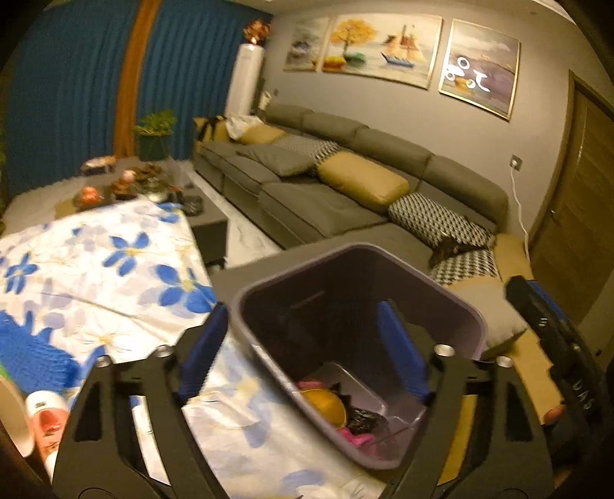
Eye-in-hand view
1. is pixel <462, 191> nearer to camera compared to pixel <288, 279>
no
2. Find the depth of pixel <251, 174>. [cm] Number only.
156
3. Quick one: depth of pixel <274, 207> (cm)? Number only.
138
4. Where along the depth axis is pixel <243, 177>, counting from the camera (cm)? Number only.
159
